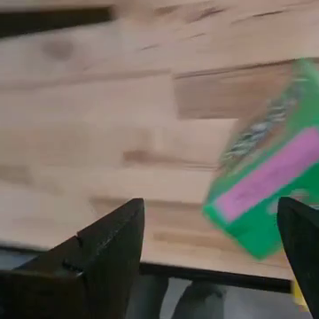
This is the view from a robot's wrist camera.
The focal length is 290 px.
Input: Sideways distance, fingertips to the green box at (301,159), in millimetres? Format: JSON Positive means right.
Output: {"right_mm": 33}
